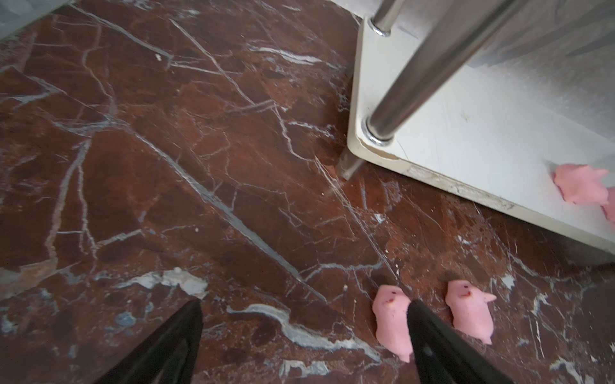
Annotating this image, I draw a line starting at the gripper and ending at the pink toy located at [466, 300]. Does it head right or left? Right
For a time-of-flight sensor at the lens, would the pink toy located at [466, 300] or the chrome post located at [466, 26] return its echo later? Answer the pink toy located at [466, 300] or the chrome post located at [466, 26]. The pink toy
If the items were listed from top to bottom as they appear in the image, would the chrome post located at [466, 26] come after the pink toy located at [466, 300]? No
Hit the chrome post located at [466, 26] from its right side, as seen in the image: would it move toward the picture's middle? Yes
